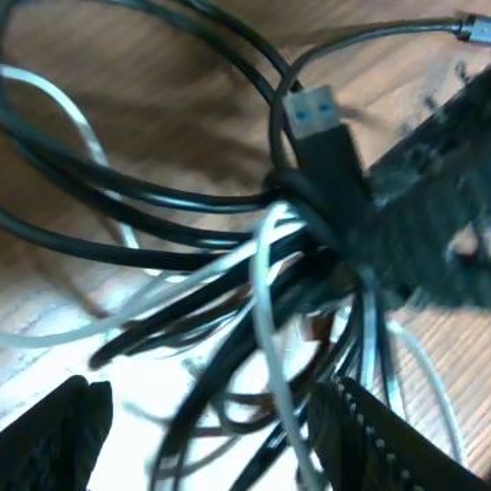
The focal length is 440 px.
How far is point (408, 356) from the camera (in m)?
0.218
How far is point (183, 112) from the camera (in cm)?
17.0
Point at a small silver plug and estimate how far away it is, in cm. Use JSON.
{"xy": [482, 32], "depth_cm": 21.4}
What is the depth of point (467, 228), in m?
0.076
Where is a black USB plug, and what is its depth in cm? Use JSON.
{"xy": [317, 115], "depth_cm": 10.7}
